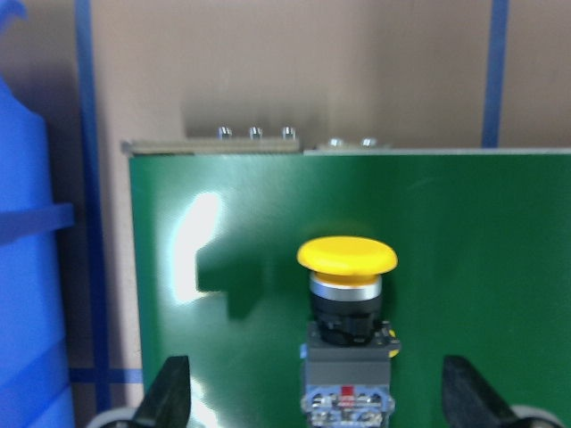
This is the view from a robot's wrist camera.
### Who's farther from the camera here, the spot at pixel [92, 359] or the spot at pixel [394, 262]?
The more distant is the spot at pixel [92, 359].

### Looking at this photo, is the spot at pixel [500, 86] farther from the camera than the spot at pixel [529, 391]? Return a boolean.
True

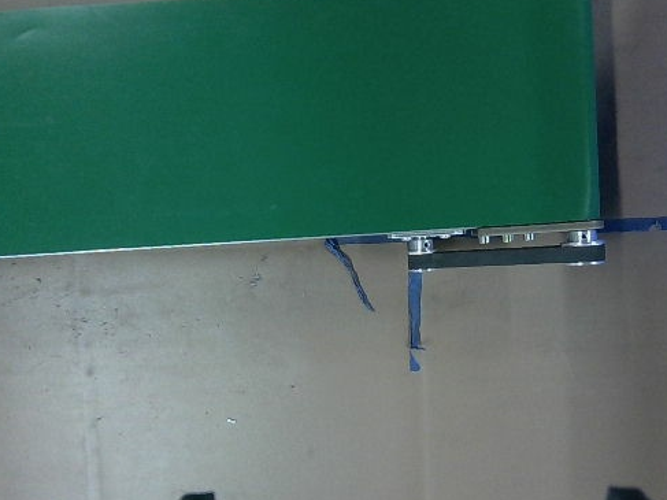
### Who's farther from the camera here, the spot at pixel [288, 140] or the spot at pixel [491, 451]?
The more distant is the spot at pixel [491, 451].

